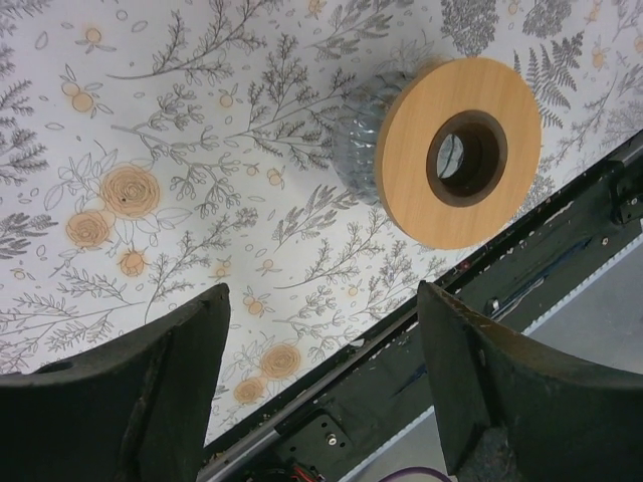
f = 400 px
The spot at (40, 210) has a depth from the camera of twenty-seven centimetres.
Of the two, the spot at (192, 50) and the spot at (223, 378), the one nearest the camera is the spot at (192, 50).
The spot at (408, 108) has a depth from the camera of twenty-two centimetres.
